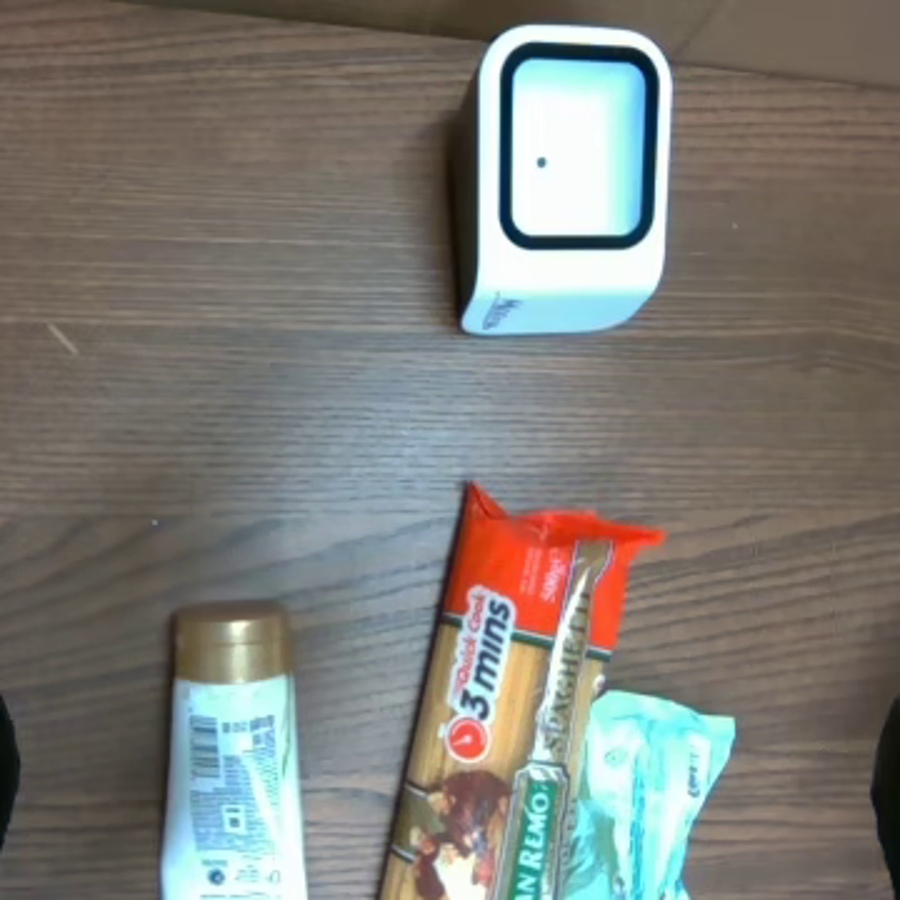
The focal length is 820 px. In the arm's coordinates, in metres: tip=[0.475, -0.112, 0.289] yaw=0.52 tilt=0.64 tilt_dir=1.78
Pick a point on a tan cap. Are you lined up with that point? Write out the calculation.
Tan cap: at (233, 636)
Where the gripper would land if it went straight down: (290, 614)
Gap right in the picture ≈ -0.025 m
Gap up in the picture ≈ -0.008 m
Picture right, in the arm's axes = (cos(yaw), sin(yaw)) = (cos(0.52), sin(0.52)) = (0.868, 0.497)
Picture up, in the arm's axes = (-sin(yaw), cos(yaw)) = (-0.497, 0.868)
Move = gap right × picture right + gap up × picture up = -0.025 × (0.868, 0.497) + (-0.008) × (-0.497, 0.868) = (-0.018, -0.019) m
Goal = tip + move = (0.475, -0.112) + (-0.018, -0.019) = (0.457, -0.131) m
Length of the move = √((-0.018)² + (-0.019)²) = 0.026 m
Lined up (within 0.02 m)? 0.026 ≥ 0.02, so no
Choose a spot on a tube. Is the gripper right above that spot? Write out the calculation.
Tube: at (233, 808)
Where the gripper would land if it went straight down: (290, 614)
Gap right in the picture ≈ -0.022 m
Gap up in the picture ≈ -0.077 m
Picture right, in the arm's axes = (cos(yaw), sin(yaw)) = (cos(0.52), sin(0.52)) = (0.868, 0.497)
Picture up, in the arm's axes = (-sin(yaw), cos(yaw)) = (-0.497, 0.868)
Move = gap right × picture right + gap up × picture up = -0.022 × (0.868, 0.497) + (-0.077) × (-0.497, 0.868) = (0.019, -0.078) m
Goal = tip + move = (0.475, -0.112) + (0.019, -0.078) = (0.494, -0.190) m
Length of the move = √(0.019² + (-0.078)²) = 0.080 m
Lined up (within 0.02 m)? 0.080 ≥ 0.02, so no
